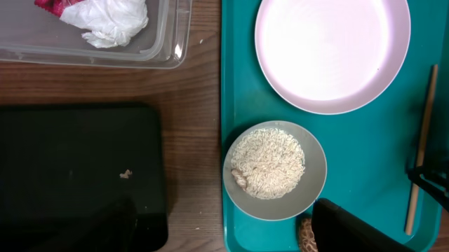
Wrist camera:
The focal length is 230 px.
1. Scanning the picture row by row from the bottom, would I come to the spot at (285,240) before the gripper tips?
yes
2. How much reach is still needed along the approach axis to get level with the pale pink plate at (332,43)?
about 23.2 cm
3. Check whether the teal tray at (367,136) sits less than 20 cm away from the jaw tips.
no
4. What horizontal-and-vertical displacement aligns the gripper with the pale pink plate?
right: 13.6 cm and up: 4.2 cm
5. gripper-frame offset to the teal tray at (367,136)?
right: 19.4 cm, down: 7.6 cm and forward: 20.1 cm
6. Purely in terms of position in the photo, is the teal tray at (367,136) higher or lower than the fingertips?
higher
